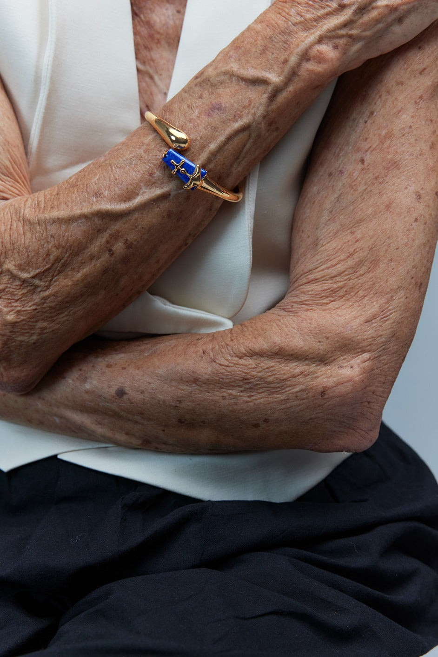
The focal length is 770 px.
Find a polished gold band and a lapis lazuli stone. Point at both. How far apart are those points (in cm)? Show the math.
Polished gold band: pixel (182, 144), depth ≈ 39.9 cm
Lapis lazuli stone: pixel (180, 164), depth ≈ 39.8 cm
Offset across the image ≈ 1.0 cm
Depth offset = 39.9 − 39.8 = 0.1 cm
Total distance = √(offset across the image² + depth offset²) = √(1.0² + 0.1²) = 1.0 cm
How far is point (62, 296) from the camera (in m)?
0.418
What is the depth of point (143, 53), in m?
0.477
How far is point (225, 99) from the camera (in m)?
0.403
